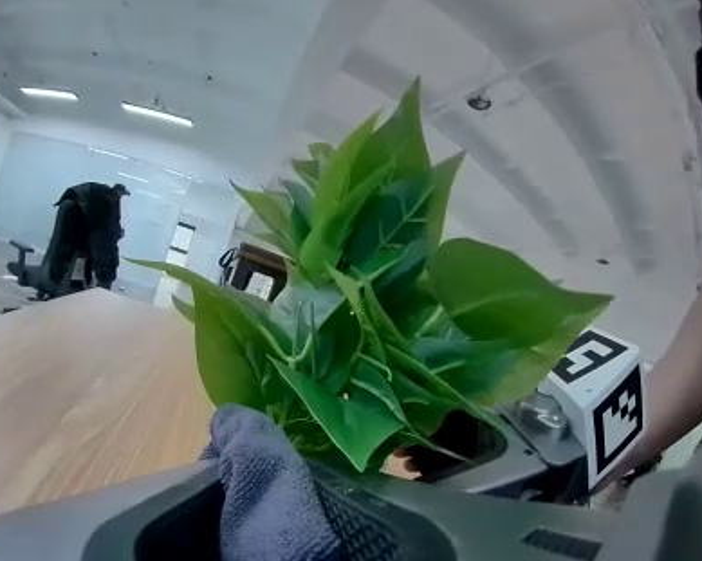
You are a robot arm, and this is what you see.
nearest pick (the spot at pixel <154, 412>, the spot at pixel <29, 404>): spot at pixel <29, 404>
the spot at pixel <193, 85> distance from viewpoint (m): 3.435
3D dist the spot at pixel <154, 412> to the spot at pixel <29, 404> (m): 0.135
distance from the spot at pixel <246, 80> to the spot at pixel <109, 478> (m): 4.661
